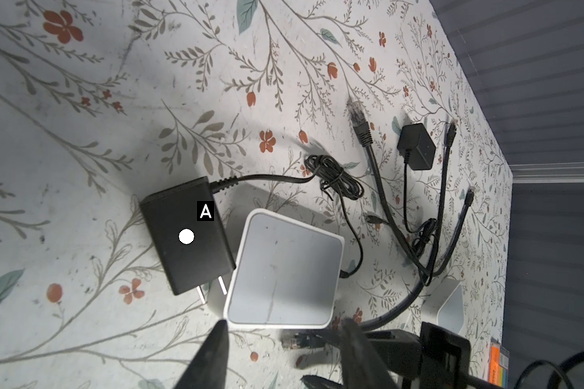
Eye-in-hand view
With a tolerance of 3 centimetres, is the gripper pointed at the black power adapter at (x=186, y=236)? no
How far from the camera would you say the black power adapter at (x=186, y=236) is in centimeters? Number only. 13.9
